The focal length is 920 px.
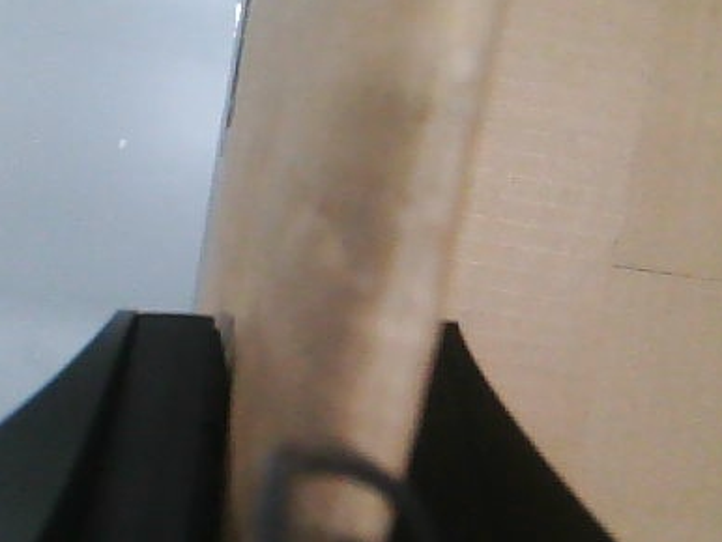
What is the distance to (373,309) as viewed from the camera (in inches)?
2.63

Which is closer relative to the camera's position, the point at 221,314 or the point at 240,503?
the point at 240,503

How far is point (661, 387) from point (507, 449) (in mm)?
276

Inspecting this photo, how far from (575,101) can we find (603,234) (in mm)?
48

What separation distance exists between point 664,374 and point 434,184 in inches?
12.04

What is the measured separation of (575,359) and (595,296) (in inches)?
0.93

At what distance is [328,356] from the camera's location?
2.76 inches

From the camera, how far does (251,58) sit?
156 millimetres

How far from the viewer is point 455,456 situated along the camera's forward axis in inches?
3.50

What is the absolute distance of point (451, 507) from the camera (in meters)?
0.085

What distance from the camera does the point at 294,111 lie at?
9.2 centimetres

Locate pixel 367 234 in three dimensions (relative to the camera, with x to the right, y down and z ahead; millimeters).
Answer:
(0, -3, 67)

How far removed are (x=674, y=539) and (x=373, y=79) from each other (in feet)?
1.075

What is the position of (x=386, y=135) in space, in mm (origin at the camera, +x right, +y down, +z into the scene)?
(2, -10, 66)

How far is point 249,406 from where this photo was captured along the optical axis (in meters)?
0.088

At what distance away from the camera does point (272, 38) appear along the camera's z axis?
123 millimetres

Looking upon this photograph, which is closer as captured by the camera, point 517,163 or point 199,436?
point 199,436

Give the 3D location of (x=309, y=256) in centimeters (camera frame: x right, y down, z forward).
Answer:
(-0.4, -0.1, 7.5)

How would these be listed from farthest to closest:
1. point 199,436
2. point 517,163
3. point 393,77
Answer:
1. point 517,163
2. point 199,436
3. point 393,77

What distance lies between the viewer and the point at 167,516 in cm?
8.0

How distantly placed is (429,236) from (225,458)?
0.123ft

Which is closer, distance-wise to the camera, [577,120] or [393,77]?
[393,77]

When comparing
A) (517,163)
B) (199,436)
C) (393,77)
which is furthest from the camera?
(517,163)
